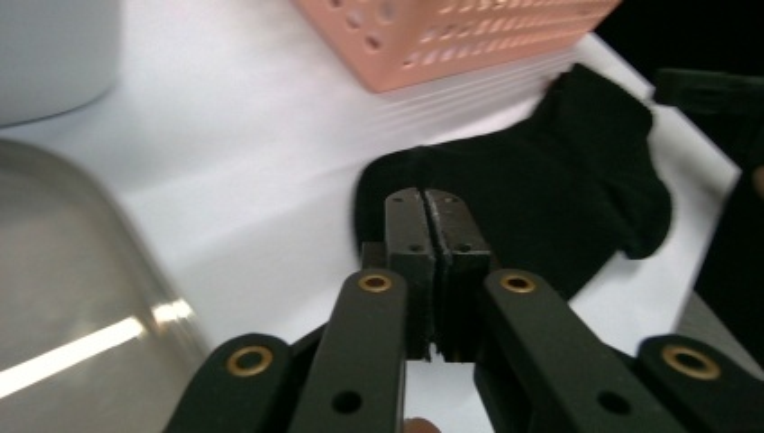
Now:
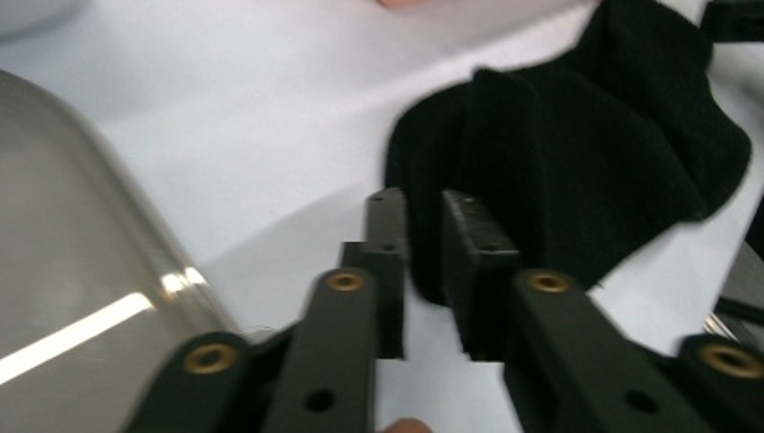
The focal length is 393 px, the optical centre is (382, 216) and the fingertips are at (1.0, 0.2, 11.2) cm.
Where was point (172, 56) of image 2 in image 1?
[184, 134]
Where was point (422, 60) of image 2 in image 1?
[402, 139]
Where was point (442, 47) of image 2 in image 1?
[420, 129]
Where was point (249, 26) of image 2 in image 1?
[251, 109]
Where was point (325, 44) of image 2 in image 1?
[317, 125]
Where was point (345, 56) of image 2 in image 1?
[334, 136]
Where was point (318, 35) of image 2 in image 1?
[311, 117]
